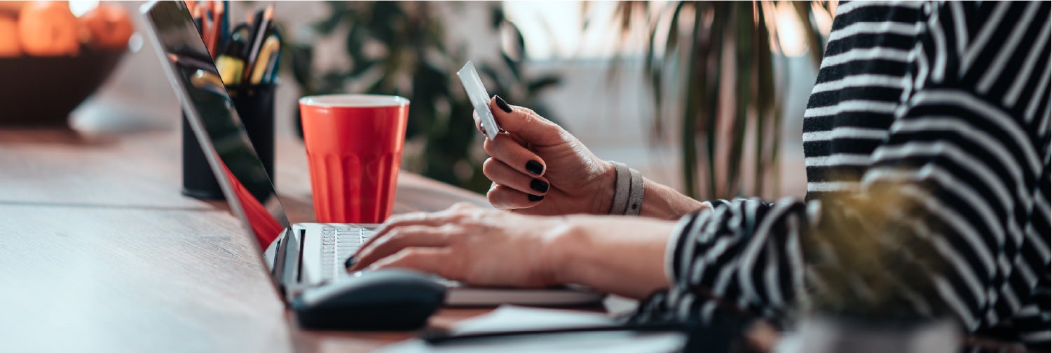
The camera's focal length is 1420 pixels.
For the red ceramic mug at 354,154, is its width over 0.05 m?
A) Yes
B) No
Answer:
A
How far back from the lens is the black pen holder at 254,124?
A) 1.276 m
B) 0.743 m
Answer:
A
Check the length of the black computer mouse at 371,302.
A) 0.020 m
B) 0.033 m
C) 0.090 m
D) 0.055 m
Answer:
C
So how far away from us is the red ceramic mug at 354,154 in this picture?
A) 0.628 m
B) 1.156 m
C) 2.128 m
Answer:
B
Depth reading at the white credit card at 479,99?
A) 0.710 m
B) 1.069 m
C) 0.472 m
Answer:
B
